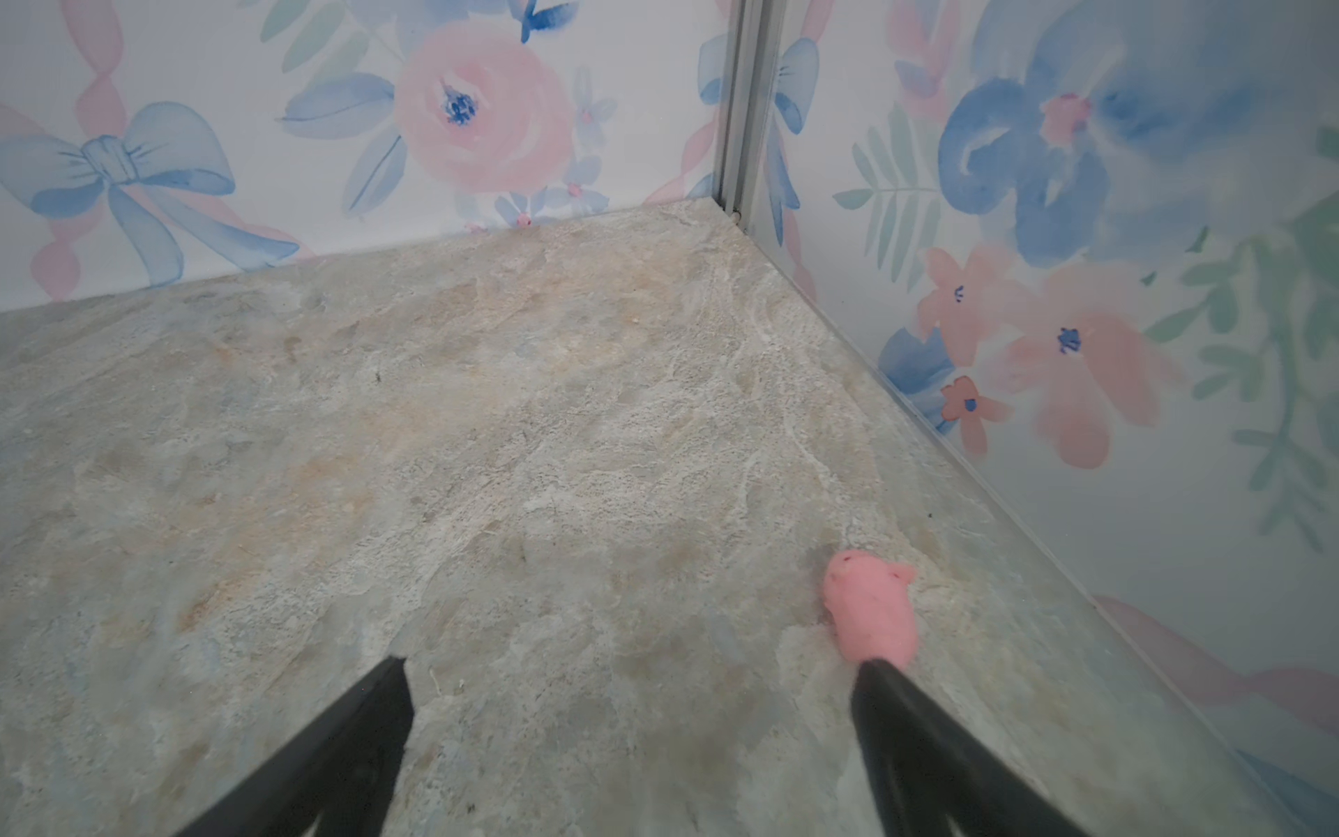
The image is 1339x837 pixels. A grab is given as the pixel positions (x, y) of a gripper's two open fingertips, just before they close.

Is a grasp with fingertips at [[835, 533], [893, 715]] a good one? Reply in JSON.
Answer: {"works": true}

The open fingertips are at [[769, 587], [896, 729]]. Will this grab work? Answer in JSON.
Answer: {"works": false, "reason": "slips"}

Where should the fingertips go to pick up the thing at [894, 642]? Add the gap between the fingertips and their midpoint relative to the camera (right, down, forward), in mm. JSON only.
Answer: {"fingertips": [[801, 555], [931, 680]], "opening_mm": 64, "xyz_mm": [98, 79, 204]}

